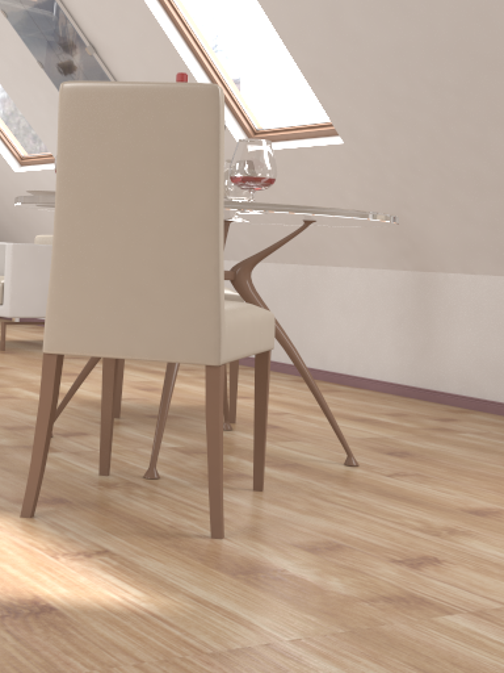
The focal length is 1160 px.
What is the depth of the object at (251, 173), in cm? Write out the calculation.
Edges: (251, 139), (251, 199)
Physical span ≈ 17.1 cm
Span in pixels = 199 - 139 = 60 px
Depth = focal length × physical span / span in pixels = 1160 × 17.1 / 60 = 330.6 cm
